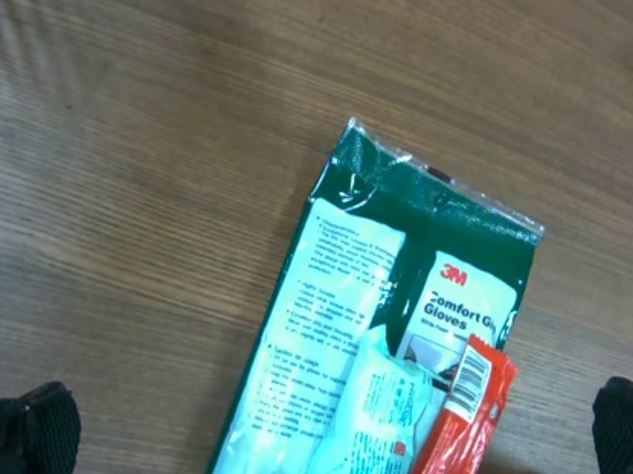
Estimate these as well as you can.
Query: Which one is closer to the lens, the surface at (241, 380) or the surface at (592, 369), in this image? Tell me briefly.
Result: The surface at (241, 380) is nearer.
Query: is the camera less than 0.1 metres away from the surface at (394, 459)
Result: no
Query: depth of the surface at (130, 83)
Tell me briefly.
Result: Approximately 0.246 metres.
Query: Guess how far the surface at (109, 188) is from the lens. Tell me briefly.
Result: It's roughly 0.237 metres from the lens.
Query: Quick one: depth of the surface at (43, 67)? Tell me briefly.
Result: About 0.236 metres from the camera.
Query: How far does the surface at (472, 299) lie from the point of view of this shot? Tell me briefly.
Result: I'd say 0.266 metres.
